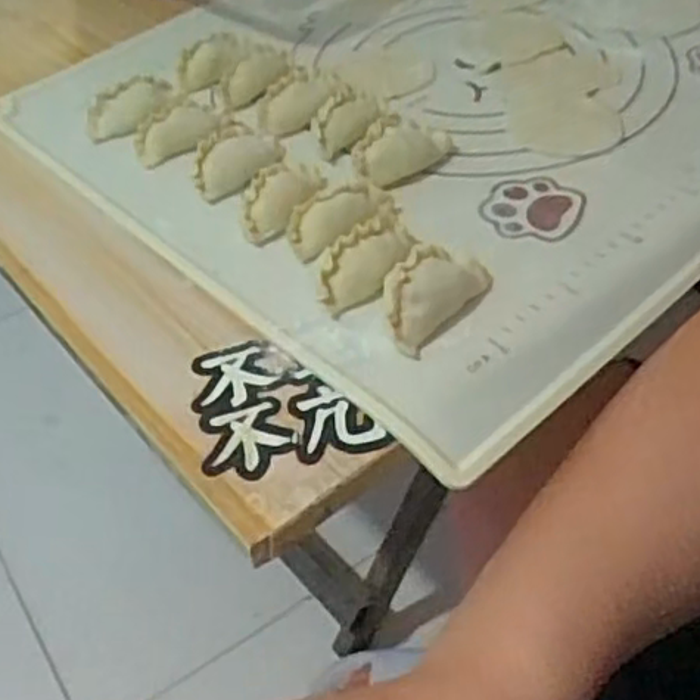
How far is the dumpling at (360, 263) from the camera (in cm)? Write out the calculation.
Edges: (319, 298), (407, 229)
Physical size ≈ 5.0 cm
Size in the image = √((407 - 319)² + (298 - 229)²) = 112 px
Focal length ≈ 880 px
Depth = focal length × physical size / size in the image = 880 × 5.0 / 112 = 39.3 cm
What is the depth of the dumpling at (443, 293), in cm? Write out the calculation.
Edges: (396, 345), (484, 267)
Physical size ≈ 5.1 cm
Size in the image = √((484 - 396)² + (345 - 267)²) = 118 px
Depth = focal length × physical size / size in the image = 880 × 5.1 / 118 = 38.0 cm
